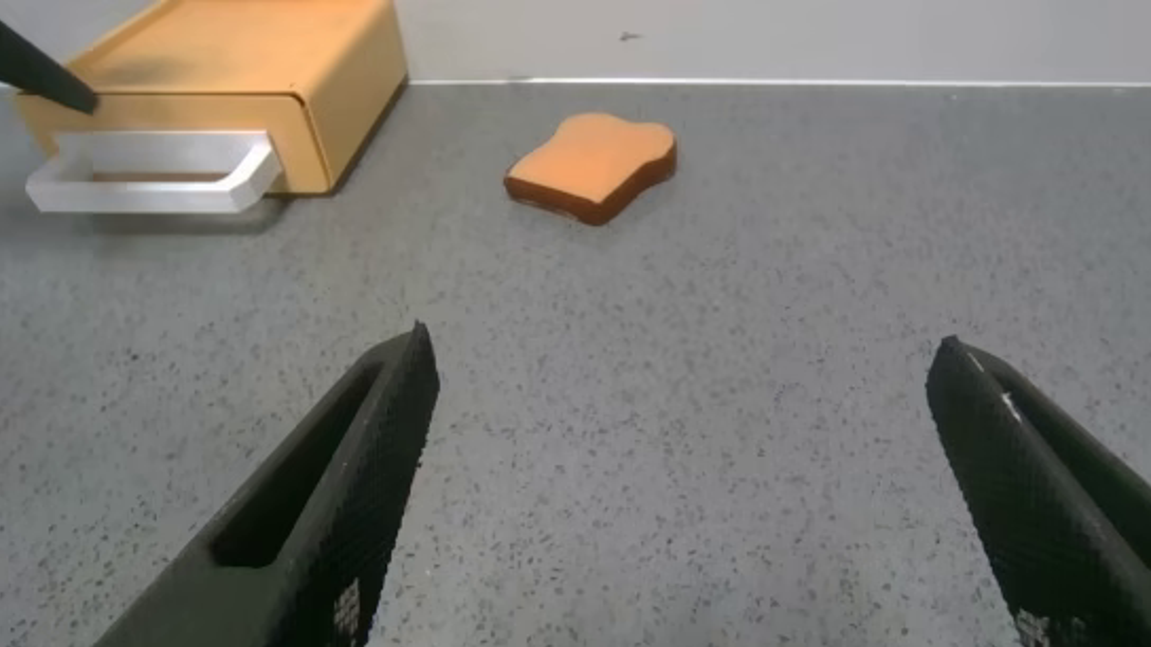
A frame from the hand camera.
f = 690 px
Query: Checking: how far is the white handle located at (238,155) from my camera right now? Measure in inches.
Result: Close to 18.4 inches.
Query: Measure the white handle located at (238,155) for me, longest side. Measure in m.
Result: Somewhere around 0.153 meters.
